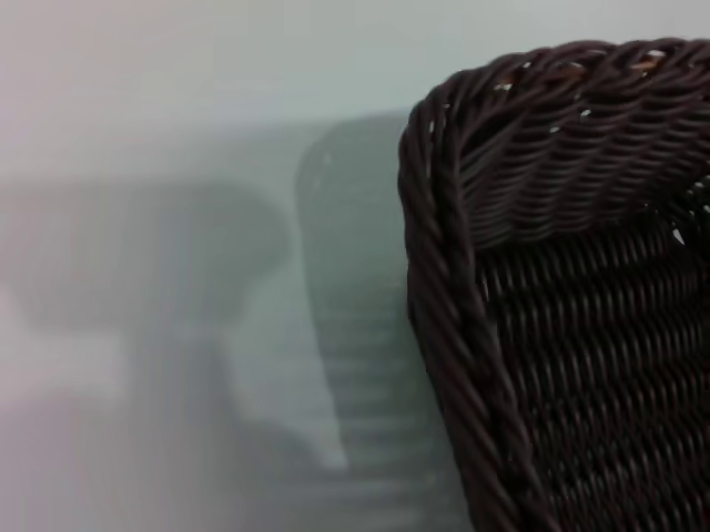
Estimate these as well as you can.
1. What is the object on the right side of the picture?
A woven wicker basket
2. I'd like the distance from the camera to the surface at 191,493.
0.244 metres
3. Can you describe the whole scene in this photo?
A dark brown woven basket with a braided rim sits on the right side, partly cut off by the edge of the photo. It rests on a pale, glossy surface that shows blurry reflections and shadows on the left.
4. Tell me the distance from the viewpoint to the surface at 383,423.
0.272 metres
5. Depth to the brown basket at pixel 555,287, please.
0.301 metres
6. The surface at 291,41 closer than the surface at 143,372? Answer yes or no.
no
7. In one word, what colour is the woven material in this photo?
Brown
